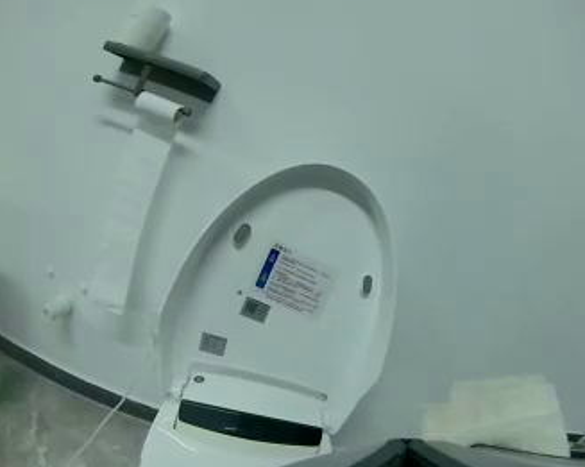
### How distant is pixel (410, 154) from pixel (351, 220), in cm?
26.2 centimeters

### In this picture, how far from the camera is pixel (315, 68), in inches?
25.2 inches

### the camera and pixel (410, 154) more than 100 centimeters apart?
nope

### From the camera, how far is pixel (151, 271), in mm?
758 millimeters

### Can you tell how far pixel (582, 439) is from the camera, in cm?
75.8 centimeters

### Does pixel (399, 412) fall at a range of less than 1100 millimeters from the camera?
yep

